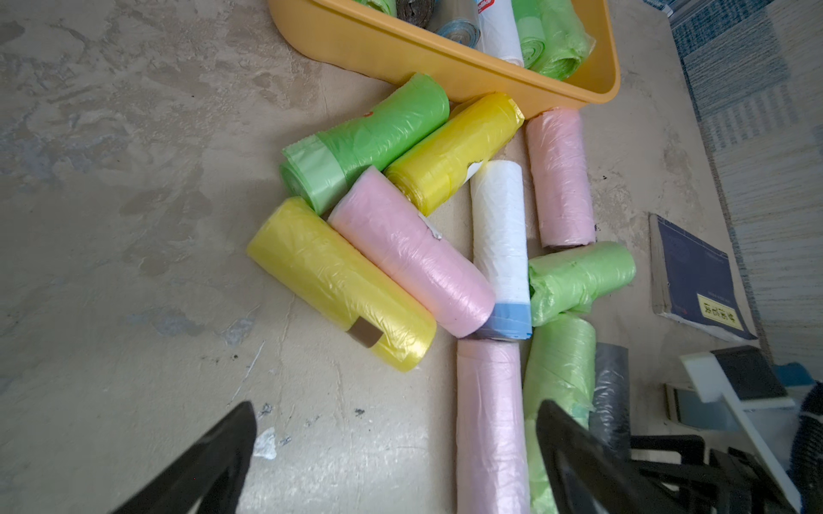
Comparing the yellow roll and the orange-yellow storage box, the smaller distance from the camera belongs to the yellow roll.
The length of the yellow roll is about 4.9in.
